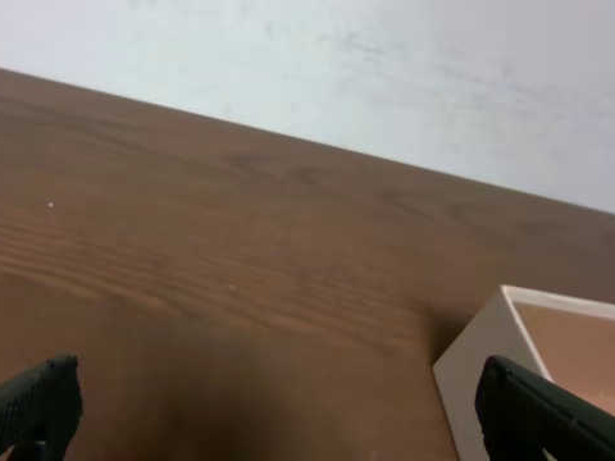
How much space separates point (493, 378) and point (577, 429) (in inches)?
1.07

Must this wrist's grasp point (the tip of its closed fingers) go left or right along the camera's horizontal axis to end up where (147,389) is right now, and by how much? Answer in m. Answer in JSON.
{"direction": "left", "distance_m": 0.098}

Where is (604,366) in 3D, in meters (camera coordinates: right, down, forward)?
(0.238, 0.110, 0.353)

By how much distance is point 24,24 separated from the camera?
19.50 inches

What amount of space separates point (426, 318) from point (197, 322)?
21.0 cm

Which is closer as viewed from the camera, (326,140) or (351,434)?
(351,434)

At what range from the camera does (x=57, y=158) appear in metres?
0.421

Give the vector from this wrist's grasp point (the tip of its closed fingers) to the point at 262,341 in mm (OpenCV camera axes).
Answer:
(-28, 53, 230)

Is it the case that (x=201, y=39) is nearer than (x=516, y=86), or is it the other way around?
(x=201, y=39)

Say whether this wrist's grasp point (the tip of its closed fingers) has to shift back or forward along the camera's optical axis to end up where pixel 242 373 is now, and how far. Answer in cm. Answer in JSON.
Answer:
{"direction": "forward", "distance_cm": 20.4}

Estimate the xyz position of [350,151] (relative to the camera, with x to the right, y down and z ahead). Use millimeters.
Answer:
(61, -115, 616)

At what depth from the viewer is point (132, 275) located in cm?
33.6

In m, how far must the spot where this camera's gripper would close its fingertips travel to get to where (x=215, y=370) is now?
0.218

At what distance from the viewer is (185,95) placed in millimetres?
557

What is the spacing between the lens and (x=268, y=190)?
0.483m

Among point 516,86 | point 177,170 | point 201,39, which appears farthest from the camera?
point 516,86

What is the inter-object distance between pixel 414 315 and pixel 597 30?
0.423 m

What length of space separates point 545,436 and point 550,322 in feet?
0.876

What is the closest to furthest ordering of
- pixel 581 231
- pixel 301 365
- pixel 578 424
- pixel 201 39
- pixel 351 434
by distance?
pixel 578 424, pixel 351 434, pixel 301 365, pixel 201 39, pixel 581 231

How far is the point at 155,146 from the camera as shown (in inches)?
19.24

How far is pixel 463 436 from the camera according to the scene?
29.8 cm

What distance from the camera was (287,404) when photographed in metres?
0.291

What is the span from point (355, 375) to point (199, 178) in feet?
0.892

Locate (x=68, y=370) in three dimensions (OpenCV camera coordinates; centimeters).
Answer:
(-5.3, 3.1, 8.8)

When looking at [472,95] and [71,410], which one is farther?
[472,95]

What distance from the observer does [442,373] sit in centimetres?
33.8

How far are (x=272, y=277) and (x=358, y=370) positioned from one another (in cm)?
11.1
